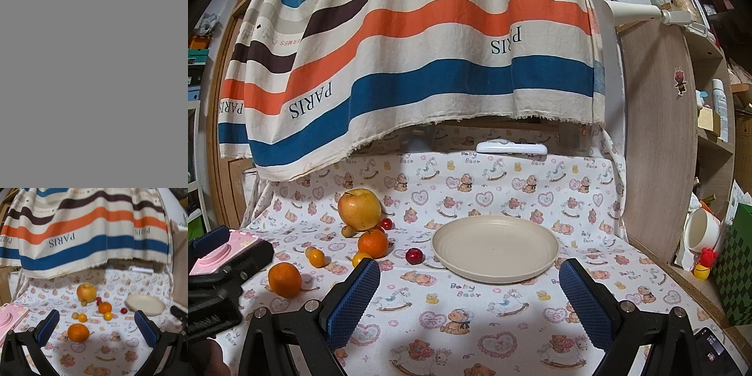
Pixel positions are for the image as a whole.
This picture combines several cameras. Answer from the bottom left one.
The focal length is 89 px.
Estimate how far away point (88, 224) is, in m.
0.32
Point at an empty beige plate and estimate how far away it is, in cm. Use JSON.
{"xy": [145, 305], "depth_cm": 36.0}
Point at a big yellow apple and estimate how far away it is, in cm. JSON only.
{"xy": [86, 292], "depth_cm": 36.0}
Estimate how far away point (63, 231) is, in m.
0.33
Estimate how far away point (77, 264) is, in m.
0.35
